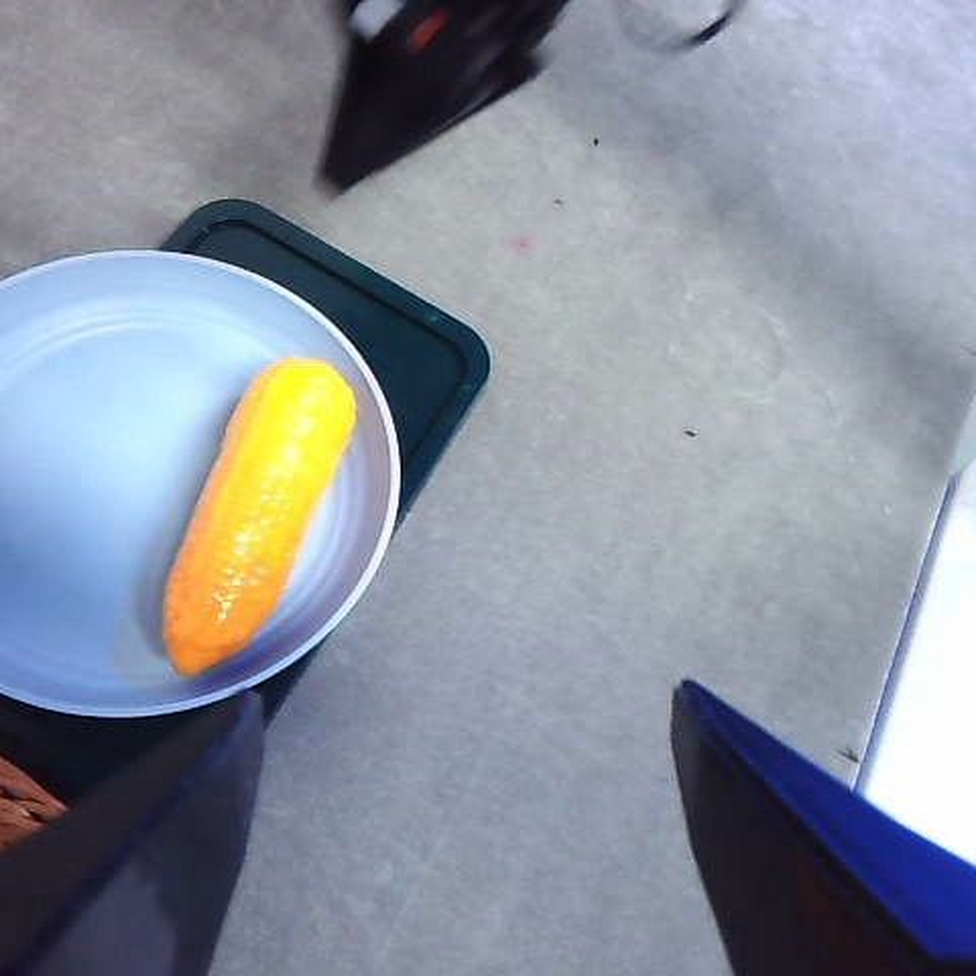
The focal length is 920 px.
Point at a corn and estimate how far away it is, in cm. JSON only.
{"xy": [257, 509], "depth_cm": 36.1}
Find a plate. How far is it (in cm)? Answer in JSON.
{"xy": [9, 466], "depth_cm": 38.7}
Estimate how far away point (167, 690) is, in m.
0.352
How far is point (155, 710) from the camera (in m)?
0.338
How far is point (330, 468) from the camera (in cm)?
38.7
